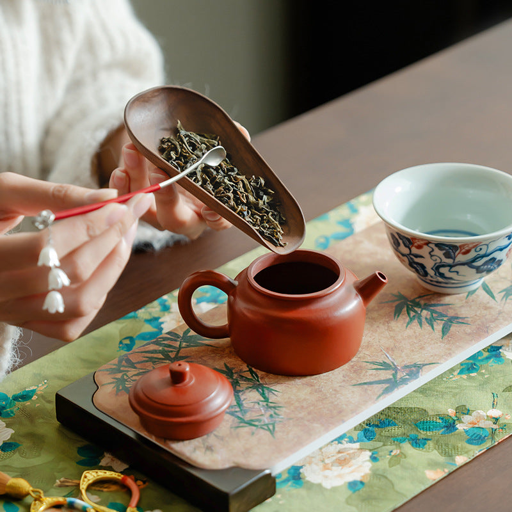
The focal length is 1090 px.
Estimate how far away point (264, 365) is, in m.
0.70
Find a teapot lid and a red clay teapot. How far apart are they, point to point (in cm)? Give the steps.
Teapot lid: pixel (180, 393), depth ≈ 65.2 cm
Red clay teapot: pixel (289, 311), depth ≈ 68.8 cm
Offset across the image ≈ 8.2 cm
Depth offset = 68.8 − 65.2 = 3.6 cm
Straight-line distance = √(offset across the image² + depth offset²) = √(8.2² + 3.6²) = 9.0 cm
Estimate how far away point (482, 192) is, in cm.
80.9
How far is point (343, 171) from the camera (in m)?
1.01
